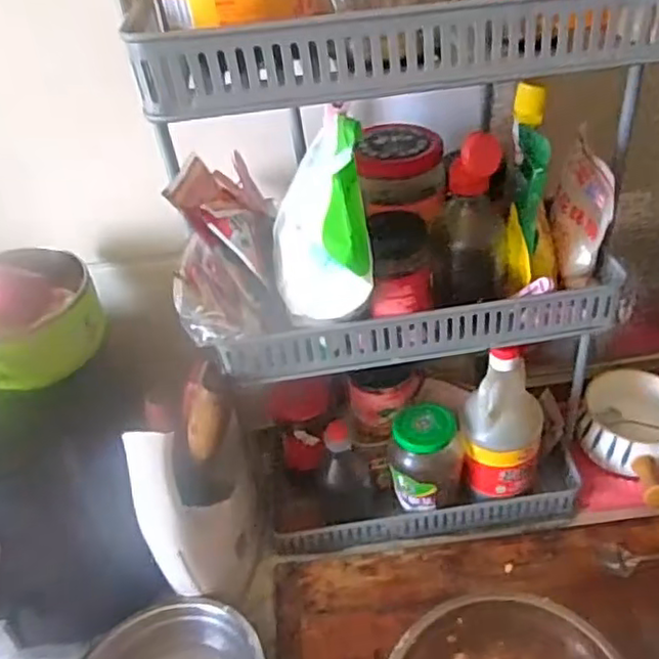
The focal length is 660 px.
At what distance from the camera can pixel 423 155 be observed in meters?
0.520

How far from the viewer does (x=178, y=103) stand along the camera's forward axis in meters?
0.402

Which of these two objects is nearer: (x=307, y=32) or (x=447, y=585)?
(x=307, y=32)

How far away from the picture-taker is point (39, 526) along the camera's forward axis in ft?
2.033

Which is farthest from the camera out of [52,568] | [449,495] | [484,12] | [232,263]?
[449,495]

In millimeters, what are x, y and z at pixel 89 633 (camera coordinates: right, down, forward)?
(-220, 285, 631)

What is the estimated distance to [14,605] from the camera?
59.4 cm

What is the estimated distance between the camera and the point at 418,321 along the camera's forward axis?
533 mm

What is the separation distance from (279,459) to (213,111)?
1.456ft

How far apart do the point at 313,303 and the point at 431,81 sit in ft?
0.643

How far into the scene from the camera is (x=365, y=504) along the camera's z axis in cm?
75.6

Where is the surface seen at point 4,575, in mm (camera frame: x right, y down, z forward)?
(-276, 213, 593)

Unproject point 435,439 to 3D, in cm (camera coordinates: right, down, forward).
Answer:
(11.0, 11.2, 65.4)

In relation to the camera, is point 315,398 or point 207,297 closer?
point 207,297

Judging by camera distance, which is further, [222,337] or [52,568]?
[52,568]

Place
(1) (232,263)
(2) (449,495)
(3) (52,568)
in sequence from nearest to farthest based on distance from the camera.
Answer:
(1) (232,263), (3) (52,568), (2) (449,495)

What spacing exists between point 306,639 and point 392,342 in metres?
0.300

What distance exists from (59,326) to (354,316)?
0.248 meters

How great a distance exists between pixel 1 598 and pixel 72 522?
0.081 metres

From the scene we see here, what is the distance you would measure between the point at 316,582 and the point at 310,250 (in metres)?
0.352

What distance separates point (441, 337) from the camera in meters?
0.540

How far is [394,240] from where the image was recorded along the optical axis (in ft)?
1.680

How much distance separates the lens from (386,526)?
722mm
